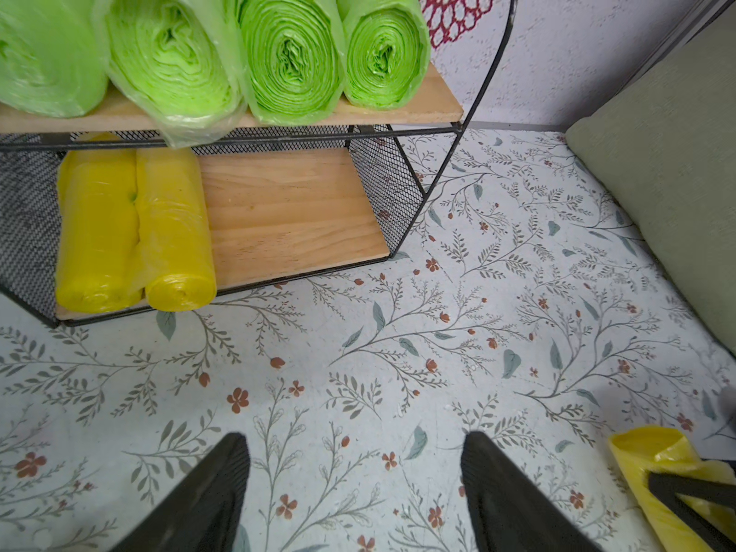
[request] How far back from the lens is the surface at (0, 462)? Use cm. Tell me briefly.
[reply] The distance from the camera to the surface at (0, 462) is 18.9 centimeters.
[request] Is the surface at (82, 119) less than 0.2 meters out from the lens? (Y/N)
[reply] Y
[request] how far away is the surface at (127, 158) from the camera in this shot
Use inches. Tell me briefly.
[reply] Measured from the camera, the surface at (127, 158) is 9.9 inches away.
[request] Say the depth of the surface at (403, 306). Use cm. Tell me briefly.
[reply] From the viewpoint of this photo, the surface at (403, 306) is 31.5 centimeters away.
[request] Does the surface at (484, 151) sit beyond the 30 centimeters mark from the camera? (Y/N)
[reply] Y
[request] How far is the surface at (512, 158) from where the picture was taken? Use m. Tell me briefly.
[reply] The camera sees the surface at (512, 158) at a depth of 0.486 meters.
